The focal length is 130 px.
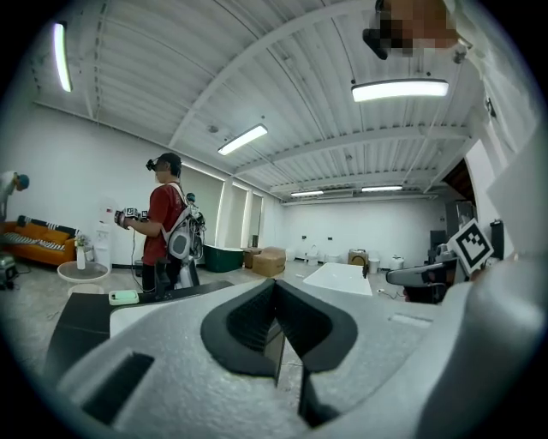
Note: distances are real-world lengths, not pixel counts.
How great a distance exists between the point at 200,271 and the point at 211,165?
2.73 meters

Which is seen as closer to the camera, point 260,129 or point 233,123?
point 260,129

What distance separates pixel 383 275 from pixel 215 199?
565.6 centimetres

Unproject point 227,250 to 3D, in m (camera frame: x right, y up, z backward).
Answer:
(-1.173, -0.898, -3.069)

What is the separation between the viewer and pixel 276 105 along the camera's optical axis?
159.7 cm

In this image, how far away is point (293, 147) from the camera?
262.6 centimetres

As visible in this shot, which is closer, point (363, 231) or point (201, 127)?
point (201, 127)

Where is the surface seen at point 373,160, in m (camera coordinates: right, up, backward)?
(2.424, 1.321, -2.551)

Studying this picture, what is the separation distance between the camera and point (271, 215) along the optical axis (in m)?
5.51

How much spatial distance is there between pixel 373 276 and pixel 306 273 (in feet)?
6.90

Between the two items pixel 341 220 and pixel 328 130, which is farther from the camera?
pixel 341 220

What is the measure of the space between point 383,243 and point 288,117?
4.86 metres

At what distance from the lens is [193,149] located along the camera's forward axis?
268.9 cm

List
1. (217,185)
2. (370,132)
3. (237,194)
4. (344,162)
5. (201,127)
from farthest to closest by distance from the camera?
(237,194), (217,185), (344,162), (201,127), (370,132)

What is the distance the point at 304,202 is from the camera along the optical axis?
5.34 metres

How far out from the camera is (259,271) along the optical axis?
3.24 meters

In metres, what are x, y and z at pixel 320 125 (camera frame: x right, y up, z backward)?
(0.803, 1.546, -1.901)

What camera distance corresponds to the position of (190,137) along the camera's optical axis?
2.30 meters

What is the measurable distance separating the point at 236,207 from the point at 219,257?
6.202 ft

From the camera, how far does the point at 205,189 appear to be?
10.958 ft

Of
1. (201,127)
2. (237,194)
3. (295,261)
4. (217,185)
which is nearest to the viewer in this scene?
(201,127)

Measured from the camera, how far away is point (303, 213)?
550.1 cm

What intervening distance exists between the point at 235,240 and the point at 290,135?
3.52 meters
